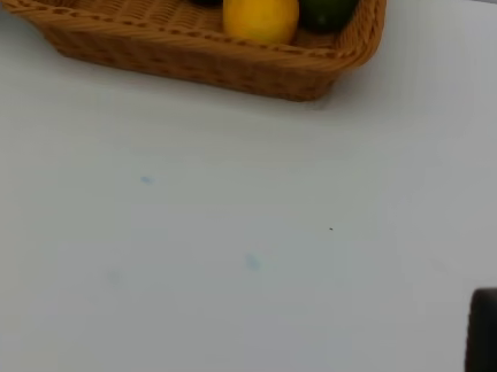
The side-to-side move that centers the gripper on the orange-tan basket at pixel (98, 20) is 73 mm to the left.
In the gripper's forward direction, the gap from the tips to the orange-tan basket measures 440 mm.
